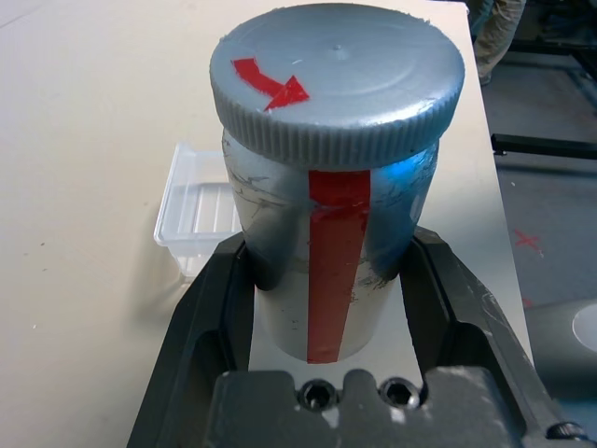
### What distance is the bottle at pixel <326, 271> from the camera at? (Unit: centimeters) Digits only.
9.2

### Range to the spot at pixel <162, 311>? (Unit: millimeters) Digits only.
218

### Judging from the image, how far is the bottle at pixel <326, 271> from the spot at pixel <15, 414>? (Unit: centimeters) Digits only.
19.6

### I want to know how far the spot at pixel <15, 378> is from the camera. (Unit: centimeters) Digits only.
19.4

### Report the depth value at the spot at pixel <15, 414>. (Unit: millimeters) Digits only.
185

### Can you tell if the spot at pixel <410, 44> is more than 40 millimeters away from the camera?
Yes

